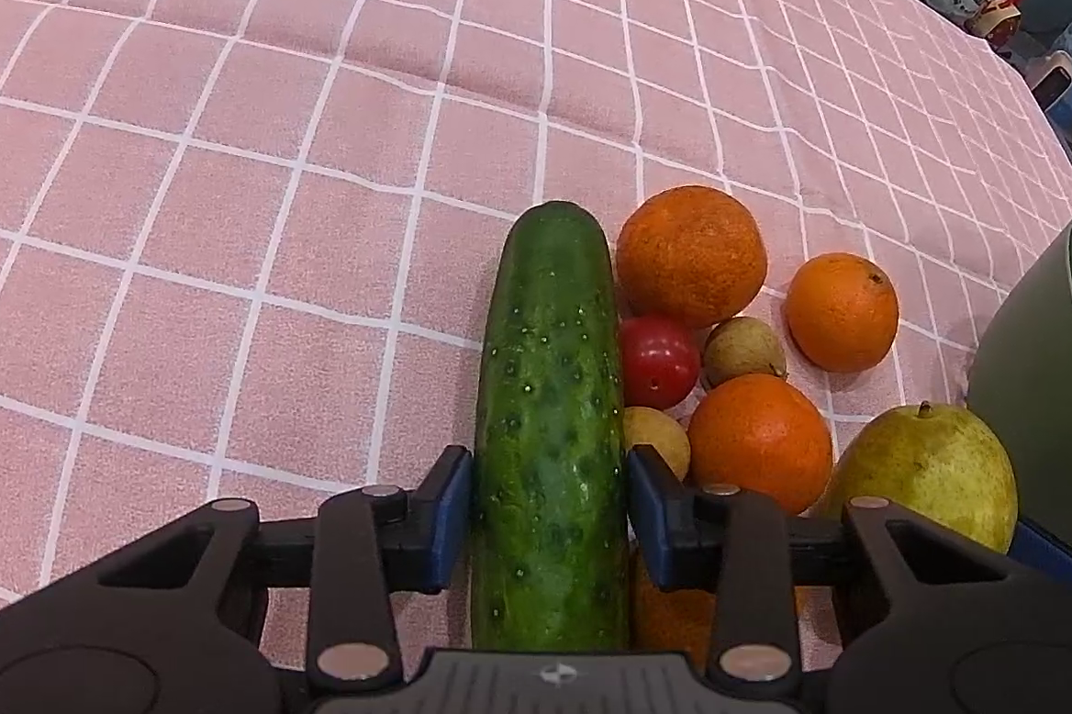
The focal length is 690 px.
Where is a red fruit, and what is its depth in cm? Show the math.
Position in the image: (657, 351)
Opposite edges: (657, 316), (664, 408)
Size in the image = sqrt((664 - 657)^2 + (408 - 316)^2) = 92 px
Physical size: about 2.6 cm
Depth = focal length * physical size / size in the image = 690 * 2.6 / 92 = 19.5 cm
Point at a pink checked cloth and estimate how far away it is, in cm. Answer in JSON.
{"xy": [204, 61], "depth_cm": 20.2}
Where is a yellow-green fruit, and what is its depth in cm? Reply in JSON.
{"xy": [932, 459], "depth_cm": 16.2}
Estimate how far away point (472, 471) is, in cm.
14.4
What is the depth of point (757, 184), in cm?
27.6
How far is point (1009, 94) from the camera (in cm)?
51.7
